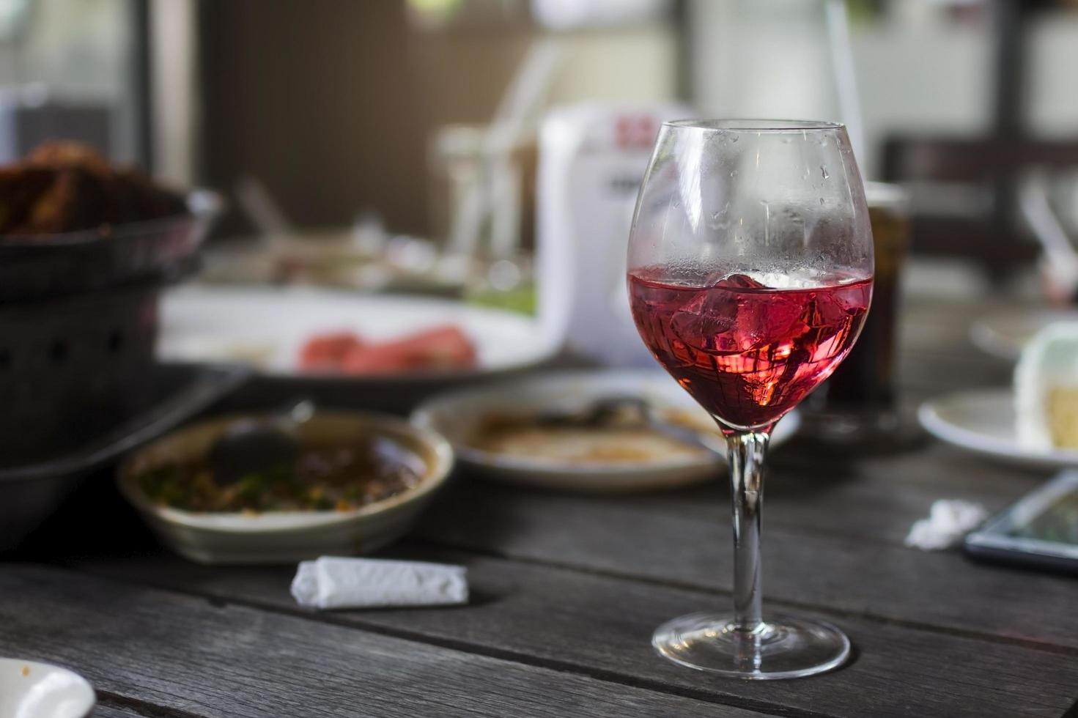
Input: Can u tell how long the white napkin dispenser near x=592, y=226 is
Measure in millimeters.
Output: Around 142 millimeters, longest side.
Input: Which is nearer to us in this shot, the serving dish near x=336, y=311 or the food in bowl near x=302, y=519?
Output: Looks like the food in bowl.
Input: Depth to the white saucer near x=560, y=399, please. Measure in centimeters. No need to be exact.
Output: Around 96 centimeters.
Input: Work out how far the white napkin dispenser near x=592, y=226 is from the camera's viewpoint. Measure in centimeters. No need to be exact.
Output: 105 centimeters from the camera.
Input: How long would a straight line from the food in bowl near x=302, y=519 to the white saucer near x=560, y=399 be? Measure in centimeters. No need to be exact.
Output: Just about 25 centimeters.
